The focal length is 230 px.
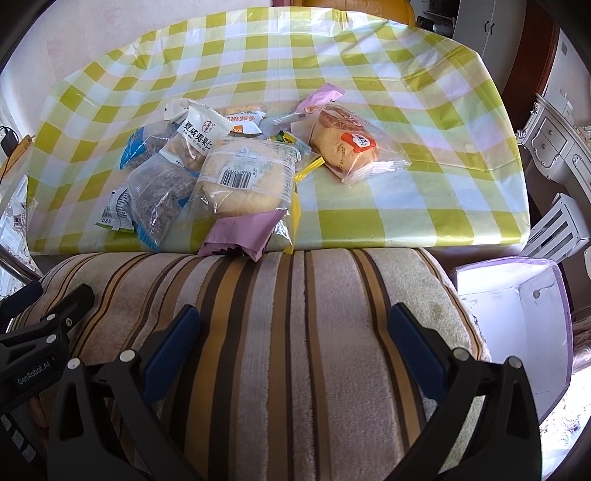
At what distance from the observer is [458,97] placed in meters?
0.26

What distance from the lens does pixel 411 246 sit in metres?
0.19

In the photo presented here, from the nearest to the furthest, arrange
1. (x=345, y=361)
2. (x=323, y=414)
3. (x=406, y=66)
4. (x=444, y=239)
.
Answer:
(x=323, y=414), (x=345, y=361), (x=444, y=239), (x=406, y=66)

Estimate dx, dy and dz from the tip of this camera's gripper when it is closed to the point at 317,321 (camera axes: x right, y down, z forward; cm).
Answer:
(1.0, 0.2, -2.2)

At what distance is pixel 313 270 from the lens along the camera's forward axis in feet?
0.46

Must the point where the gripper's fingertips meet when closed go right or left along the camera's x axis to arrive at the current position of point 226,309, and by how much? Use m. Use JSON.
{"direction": "left", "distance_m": 0.037}

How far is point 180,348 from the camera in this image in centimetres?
8.2

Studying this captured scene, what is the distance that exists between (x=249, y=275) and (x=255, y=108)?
0.22 metres

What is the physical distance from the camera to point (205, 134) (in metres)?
0.20

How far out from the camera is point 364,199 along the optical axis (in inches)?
8.06

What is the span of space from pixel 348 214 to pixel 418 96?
33.6 cm

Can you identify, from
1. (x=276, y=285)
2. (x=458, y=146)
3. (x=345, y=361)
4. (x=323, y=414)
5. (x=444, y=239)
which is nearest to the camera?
(x=323, y=414)

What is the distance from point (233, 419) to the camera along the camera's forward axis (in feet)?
0.22

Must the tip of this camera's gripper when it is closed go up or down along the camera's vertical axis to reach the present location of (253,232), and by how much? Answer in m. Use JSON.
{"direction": "up", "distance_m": 0.043}

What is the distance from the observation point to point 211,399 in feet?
0.24

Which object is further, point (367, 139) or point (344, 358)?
point (367, 139)

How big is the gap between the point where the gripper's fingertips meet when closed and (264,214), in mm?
62

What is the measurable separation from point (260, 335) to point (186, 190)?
0.482 feet

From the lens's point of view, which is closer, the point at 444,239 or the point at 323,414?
the point at 323,414

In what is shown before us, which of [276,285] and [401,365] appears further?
[276,285]

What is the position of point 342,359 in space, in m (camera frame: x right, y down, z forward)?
(0.021, 0.051, 0.090)

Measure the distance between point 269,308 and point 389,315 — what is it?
2.42 inches

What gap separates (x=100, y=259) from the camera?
0.14 meters

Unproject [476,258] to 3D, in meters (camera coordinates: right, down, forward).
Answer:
(0.211, 0.017, 0.202)

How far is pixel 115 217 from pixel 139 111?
1.061ft

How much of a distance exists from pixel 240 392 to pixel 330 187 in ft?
0.61

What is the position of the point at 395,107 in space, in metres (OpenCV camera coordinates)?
(0.170, -0.229, 0.307)
